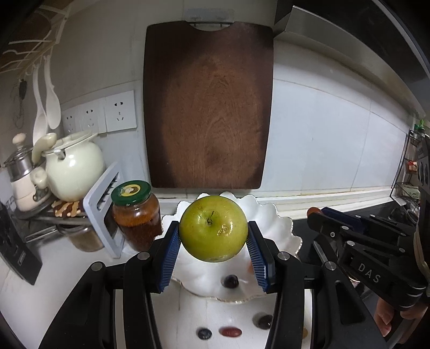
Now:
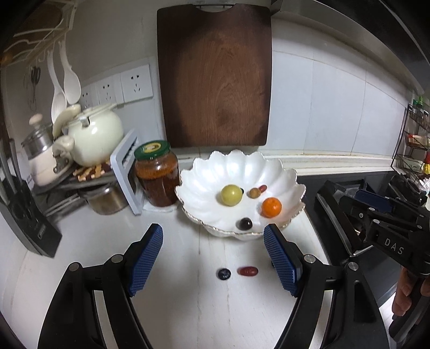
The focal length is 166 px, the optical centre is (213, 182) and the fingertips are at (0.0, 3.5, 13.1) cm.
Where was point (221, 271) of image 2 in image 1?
[201, 332]
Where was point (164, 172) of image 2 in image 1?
[143, 220]
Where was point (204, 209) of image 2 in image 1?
[186, 261]
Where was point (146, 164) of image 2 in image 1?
[122, 209]
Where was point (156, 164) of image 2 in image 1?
[134, 210]
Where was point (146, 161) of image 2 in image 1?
[122, 207]
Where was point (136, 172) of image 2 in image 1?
[113, 215]
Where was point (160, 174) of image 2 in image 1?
[138, 222]
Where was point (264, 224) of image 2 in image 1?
[250, 282]
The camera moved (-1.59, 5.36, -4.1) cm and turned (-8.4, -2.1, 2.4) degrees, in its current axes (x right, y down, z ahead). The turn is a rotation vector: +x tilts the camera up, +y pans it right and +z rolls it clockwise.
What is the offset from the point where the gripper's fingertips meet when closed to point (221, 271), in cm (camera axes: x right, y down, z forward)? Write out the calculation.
Same point in image 1: (201, 332)
Lens distortion: too large to triangulate
Depth by eye ≈ 25.2 cm
Right of the camera ≈ 1.4 cm
Down from the camera ≈ 15.2 cm
From the fingertips = (right, down, depth) − fingertips = (1.4, 15.2, 25.2) − (0.0, 3.5, 13.1) = (1.4, 11.7, 12.1) cm
Between the fingers? no
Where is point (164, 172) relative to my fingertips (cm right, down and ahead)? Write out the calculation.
Same point in image 1: (143, 220)
Lens distortion: too large to triangulate
Depth by eye ≈ 33.6 cm
Right of the camera ≈ -10.1 cm
Down from the camera ≈ -2.1 cm
From the fingertips = (right, down, depth) − fingertips = (-10.1, -2.1, 33.6) − (0.0, 3.5, 13.1) = (-10.1, -5.6, 20.5) cm
Between the fingers? no
